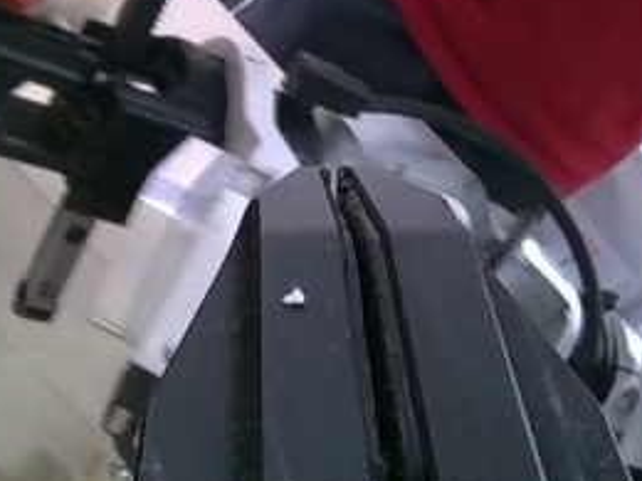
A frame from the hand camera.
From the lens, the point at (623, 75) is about 87.0 centimeters away.
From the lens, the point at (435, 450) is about 6.3 centimeters away.
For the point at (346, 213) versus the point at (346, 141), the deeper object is the point at (346, 141).
